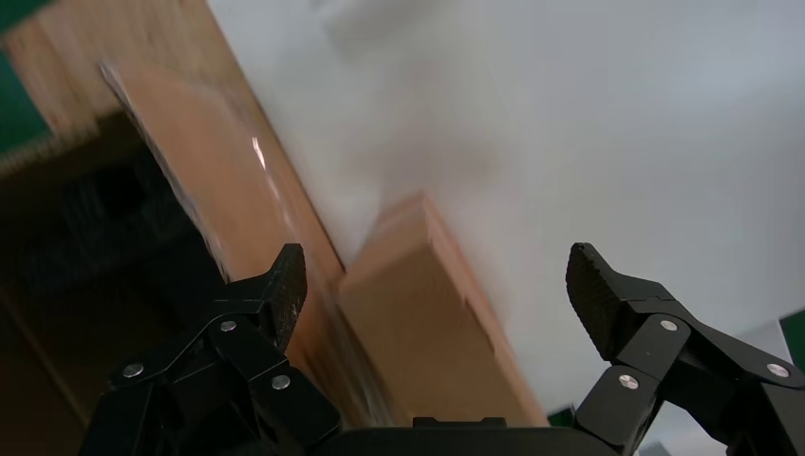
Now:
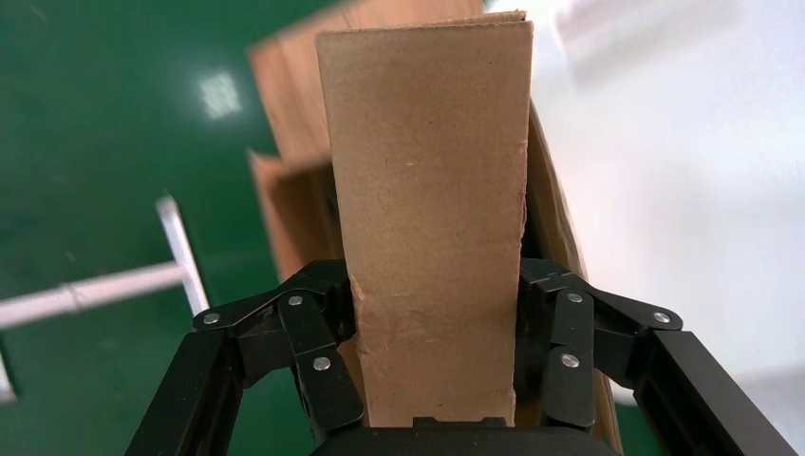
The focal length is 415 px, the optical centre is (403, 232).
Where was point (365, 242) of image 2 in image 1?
moved
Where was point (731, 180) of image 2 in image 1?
[537, 196]
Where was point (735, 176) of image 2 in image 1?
[540, 189]
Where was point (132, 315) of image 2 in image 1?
out of view
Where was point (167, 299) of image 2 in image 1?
out of view
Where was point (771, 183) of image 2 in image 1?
[581, 194]
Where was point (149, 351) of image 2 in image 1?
out of view
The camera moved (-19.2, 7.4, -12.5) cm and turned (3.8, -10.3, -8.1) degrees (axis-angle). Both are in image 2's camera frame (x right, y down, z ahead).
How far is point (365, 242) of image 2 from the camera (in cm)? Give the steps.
Match in image 1: it moved, so can't triangulate
Estimated depth ≈ 12.4 cm
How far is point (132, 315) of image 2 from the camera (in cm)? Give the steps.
Match in image 1: out of view, so can't triangulate
Estimated depth ≈ 114.3 cm
